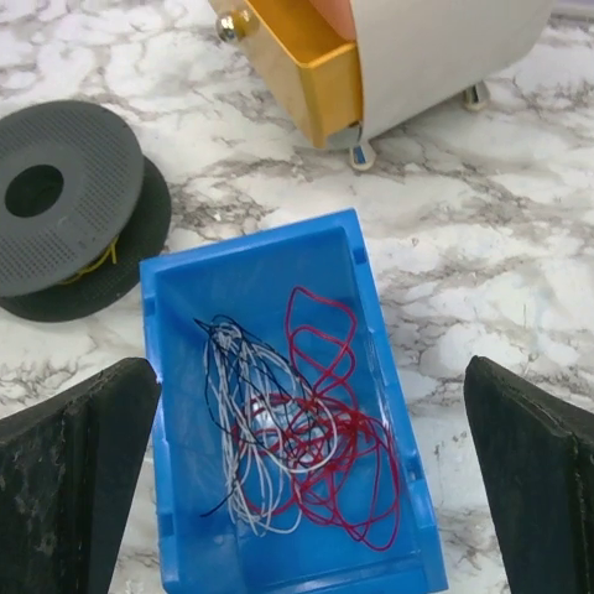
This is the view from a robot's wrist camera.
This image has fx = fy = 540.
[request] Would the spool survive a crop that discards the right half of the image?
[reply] Yes
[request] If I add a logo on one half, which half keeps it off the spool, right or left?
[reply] Right
